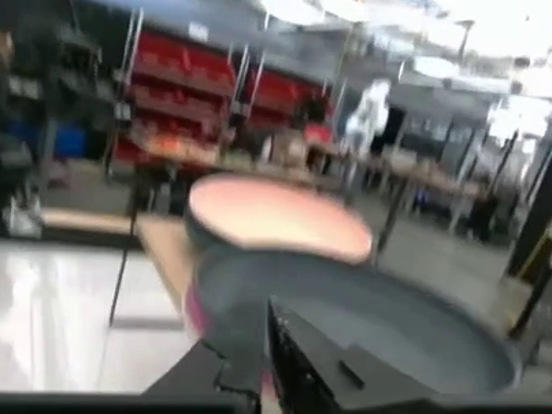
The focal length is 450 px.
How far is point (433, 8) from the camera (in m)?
4.666
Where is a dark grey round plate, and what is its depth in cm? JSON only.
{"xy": [378, 313], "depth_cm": 30.5}
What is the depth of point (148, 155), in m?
3.265
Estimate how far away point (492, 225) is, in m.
5.004
